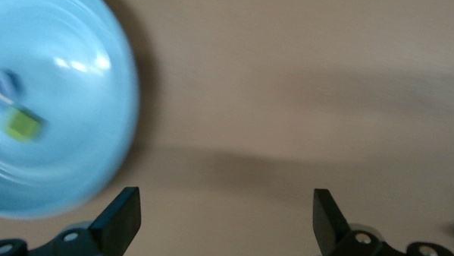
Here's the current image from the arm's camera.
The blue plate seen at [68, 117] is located 15.4 centimetres from the end effector's fingertips.
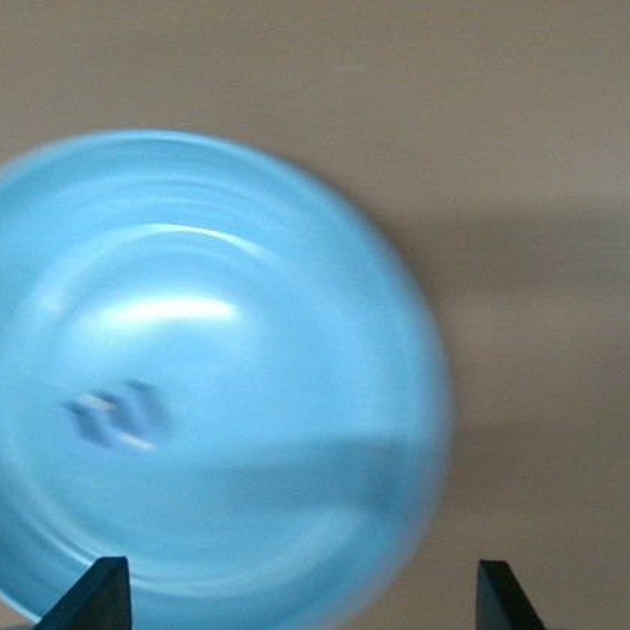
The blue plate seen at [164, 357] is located 10.8 centimetres from the end effector's fingertips.
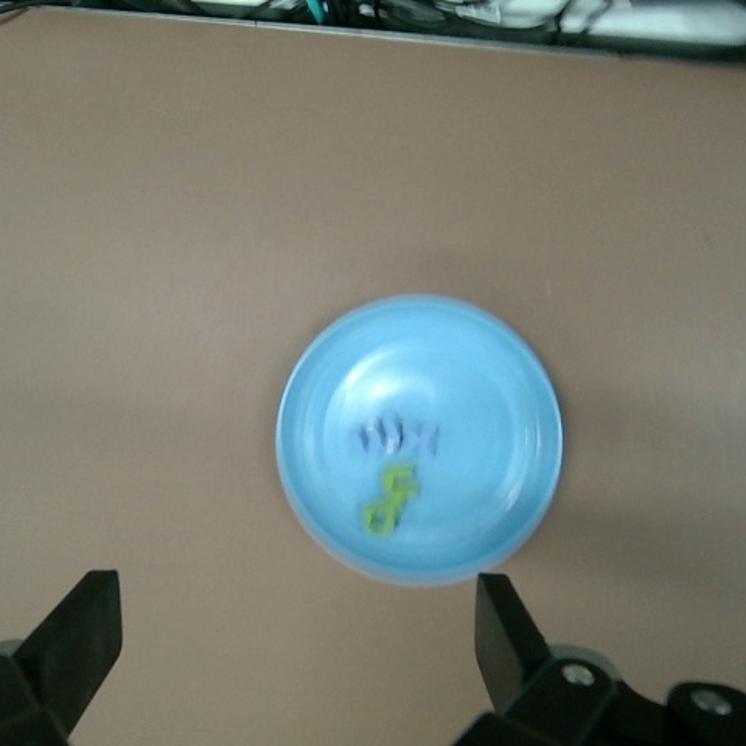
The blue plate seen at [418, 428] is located 28.8 centimetres from the end effector's fingertips.
